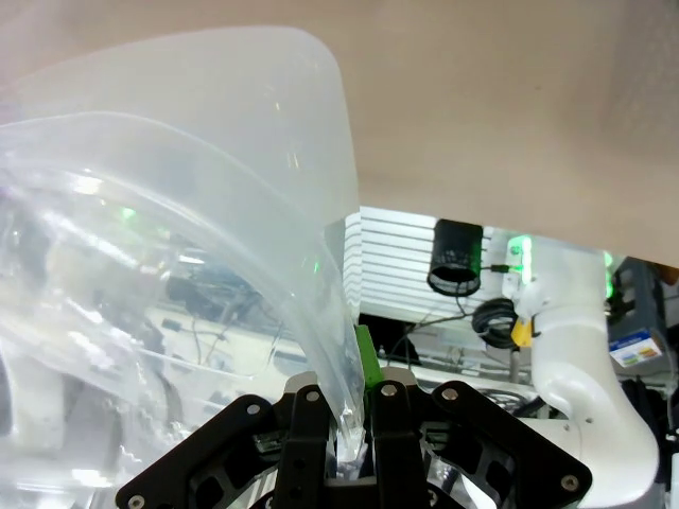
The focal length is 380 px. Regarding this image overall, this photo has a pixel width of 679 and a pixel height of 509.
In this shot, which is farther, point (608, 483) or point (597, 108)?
point (608, 483)

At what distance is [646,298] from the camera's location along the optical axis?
123.5 centimetres

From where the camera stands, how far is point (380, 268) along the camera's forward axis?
2.419 ft

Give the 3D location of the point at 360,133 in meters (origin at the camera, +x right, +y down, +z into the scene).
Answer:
(0.018, -0.115, 0.330)

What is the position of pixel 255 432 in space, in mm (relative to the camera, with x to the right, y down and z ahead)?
(-24, 47, 99)

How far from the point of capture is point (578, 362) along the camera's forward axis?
390 millimetres

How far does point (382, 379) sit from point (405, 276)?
0.631 metres

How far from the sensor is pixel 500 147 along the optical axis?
0.994 ft

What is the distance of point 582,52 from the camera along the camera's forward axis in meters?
0.210

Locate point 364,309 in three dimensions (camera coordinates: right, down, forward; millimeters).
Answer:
(56, 106, 878)

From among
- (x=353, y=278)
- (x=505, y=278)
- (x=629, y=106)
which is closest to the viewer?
(x=629, y=106)

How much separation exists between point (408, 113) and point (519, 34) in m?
0.115

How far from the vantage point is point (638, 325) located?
121.1 centimetres

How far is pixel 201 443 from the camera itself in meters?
0.089

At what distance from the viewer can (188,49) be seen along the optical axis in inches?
10.50

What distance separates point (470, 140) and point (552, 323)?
0.276 metres

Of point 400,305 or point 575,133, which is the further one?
point 400,305

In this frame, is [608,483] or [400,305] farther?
[400,305]

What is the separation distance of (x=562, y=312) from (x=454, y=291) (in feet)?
0.585

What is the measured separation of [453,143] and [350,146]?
93 mm

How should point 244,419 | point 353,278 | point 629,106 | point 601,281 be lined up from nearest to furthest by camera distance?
point 244,419
point 629,106
point 601,281
point 353,278

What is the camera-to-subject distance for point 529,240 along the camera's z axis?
0.532 m

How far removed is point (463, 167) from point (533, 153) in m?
0.066
